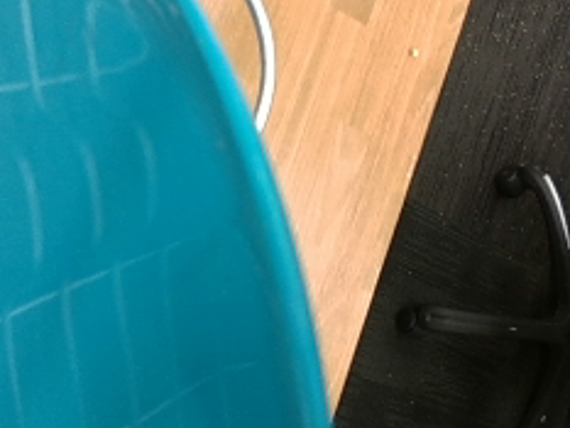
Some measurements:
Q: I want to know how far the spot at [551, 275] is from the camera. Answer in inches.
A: About 65.0in.
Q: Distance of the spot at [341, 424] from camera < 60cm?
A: Nope.
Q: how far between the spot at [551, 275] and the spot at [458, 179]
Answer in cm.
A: About 35.6cm.
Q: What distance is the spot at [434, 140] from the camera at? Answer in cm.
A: About 143.7cm.
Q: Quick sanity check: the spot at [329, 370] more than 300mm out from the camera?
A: Yep.
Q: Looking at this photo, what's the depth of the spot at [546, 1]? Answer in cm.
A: About 159.0cm.
